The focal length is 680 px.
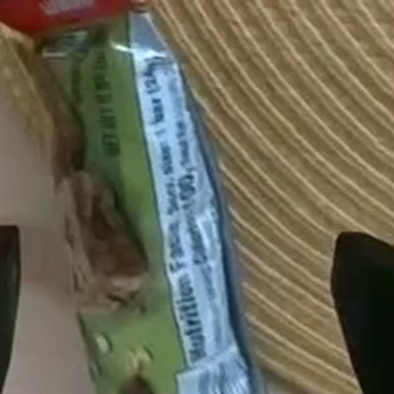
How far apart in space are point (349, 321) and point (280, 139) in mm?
57

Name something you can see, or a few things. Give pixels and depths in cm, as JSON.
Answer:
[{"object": "green granola bar", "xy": [144, 266], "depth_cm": 12.3}]

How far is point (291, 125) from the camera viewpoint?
14.9 centimetres

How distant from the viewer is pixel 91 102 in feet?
0.370

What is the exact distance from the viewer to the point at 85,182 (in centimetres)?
11.9

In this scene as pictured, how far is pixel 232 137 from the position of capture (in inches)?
5.85

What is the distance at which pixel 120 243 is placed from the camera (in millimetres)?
121

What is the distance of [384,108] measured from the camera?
5.83 inches

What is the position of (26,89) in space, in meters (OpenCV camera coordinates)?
(-0.037, -0.023, 0.143)

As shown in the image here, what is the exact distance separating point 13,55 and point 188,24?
3.7 cm

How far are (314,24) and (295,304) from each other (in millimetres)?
63

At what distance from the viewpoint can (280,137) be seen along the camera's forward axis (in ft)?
0.492

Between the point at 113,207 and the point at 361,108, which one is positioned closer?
the point at 113,207

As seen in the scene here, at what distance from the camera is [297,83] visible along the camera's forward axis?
146 millimetres

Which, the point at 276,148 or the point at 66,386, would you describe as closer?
the point at 276,148

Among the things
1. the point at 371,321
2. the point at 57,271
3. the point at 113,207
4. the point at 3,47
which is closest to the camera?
the point at 371,321

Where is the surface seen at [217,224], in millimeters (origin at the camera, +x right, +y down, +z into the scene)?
(4, 5, 128)
